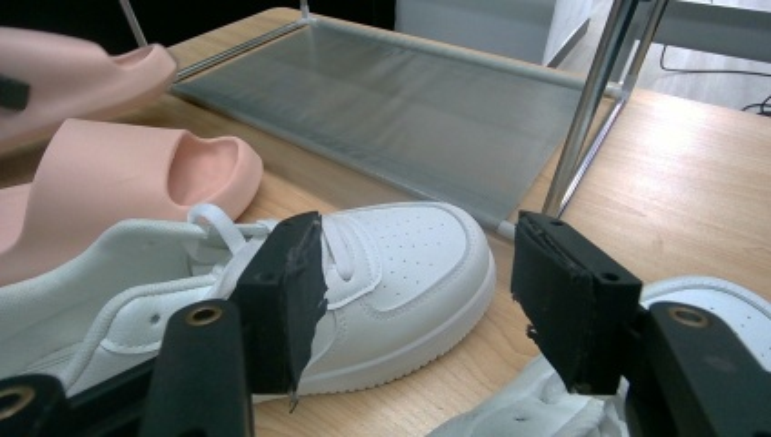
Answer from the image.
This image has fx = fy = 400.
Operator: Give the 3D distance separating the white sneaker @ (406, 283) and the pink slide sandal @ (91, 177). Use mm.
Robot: 221 millimetres
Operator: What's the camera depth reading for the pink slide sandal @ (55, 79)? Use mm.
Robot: 332 millimetres
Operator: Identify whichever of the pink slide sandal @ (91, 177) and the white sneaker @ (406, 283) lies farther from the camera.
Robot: the pink slide sandal
